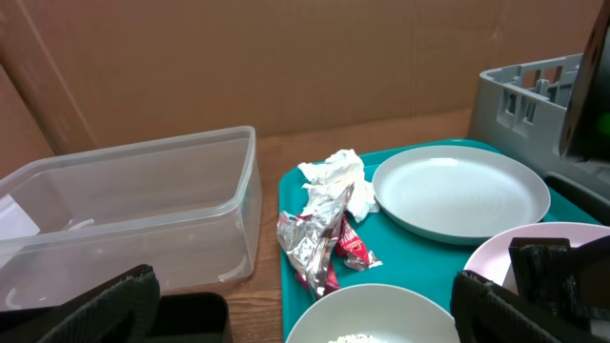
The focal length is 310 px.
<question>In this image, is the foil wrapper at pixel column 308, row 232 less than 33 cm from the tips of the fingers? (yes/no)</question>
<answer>yes</answer>
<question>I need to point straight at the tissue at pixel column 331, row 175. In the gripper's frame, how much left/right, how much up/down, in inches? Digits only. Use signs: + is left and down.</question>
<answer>[-1.2, 3.6]</answer>
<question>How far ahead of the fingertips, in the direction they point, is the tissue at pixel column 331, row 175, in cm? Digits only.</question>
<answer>25.7</answer>
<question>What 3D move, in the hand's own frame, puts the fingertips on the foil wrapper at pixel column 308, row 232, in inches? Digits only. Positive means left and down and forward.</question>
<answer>[-0.1, 4.2, 6.5]</answer>
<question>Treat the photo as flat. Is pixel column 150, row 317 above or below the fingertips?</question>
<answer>below</answer>
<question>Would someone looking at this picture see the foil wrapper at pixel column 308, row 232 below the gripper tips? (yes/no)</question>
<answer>no</answer>
